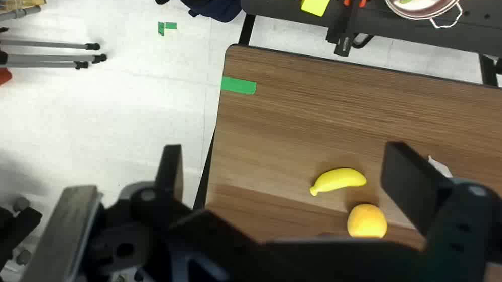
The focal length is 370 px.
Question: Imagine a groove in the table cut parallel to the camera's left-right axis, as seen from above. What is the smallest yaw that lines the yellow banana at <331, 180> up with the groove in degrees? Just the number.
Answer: 20

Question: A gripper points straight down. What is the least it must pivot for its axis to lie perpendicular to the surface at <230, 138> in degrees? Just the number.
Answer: 0

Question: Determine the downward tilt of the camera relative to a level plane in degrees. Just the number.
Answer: 61

